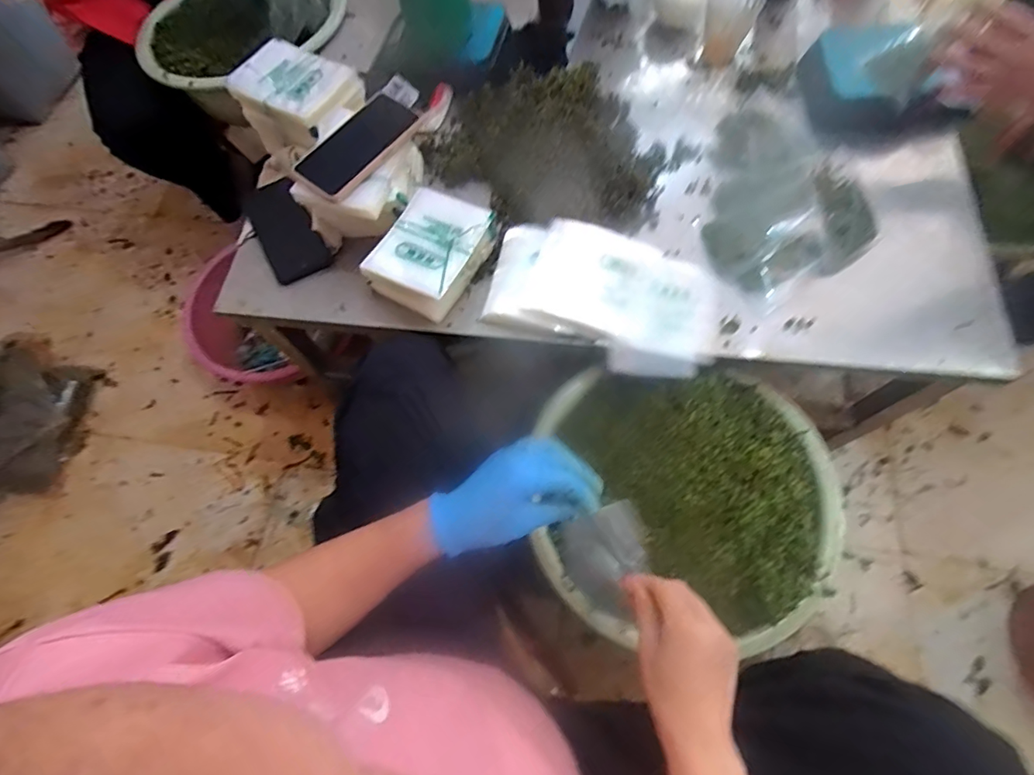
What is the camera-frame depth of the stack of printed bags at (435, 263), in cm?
62.5
